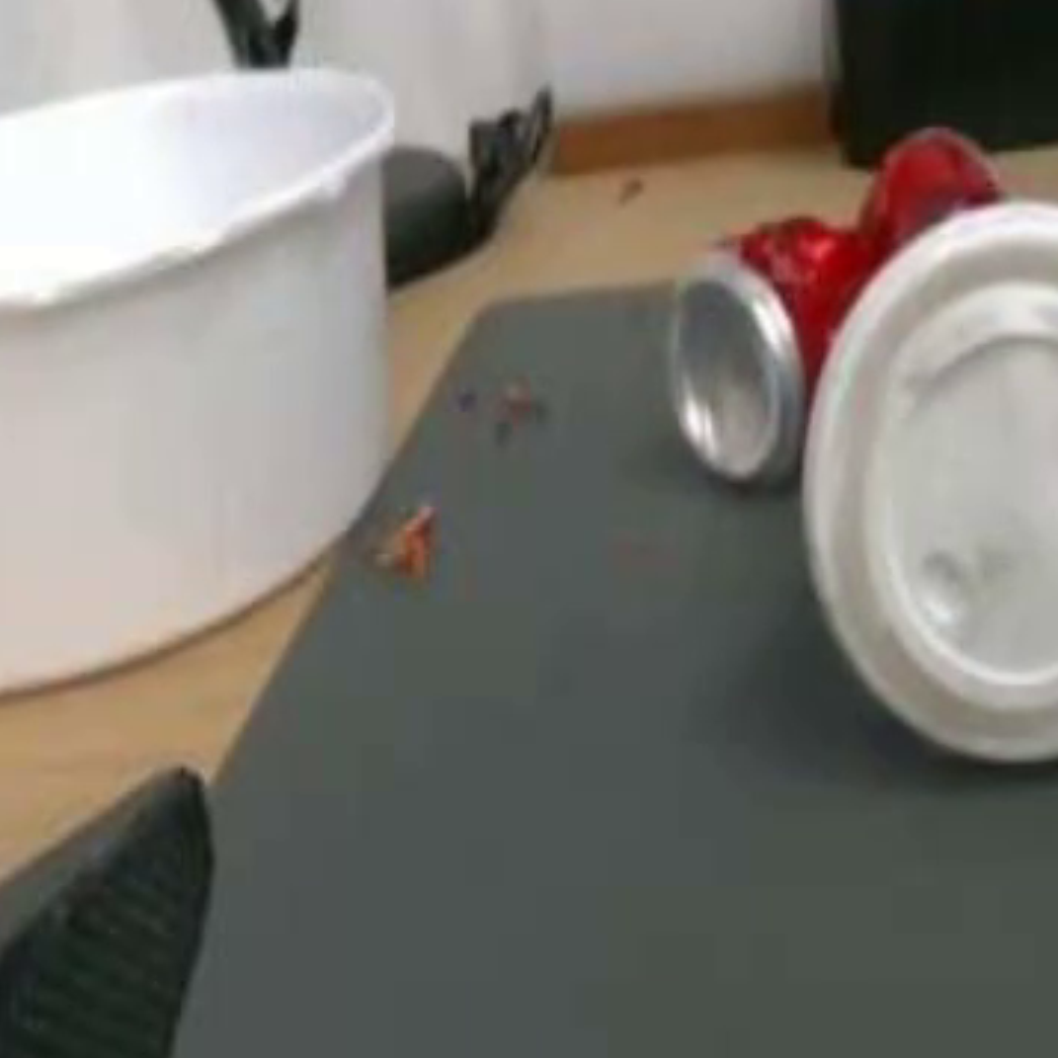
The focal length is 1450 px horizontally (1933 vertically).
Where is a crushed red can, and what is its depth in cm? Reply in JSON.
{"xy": [763, 303], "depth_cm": 42.0}
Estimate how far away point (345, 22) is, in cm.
82.8
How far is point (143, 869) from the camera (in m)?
0.10
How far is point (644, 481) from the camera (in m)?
0.47
